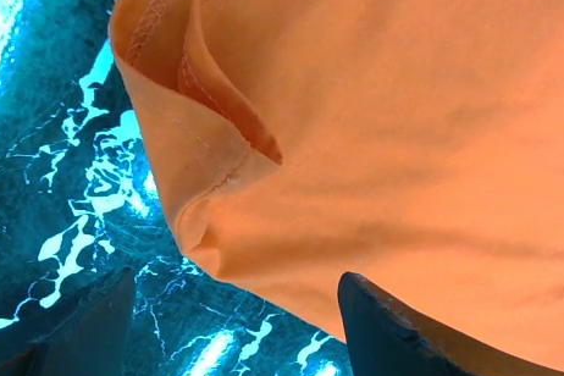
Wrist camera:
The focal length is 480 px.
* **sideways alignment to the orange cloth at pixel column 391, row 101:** Right: 6.1 cm.
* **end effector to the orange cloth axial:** 7.6 cm.
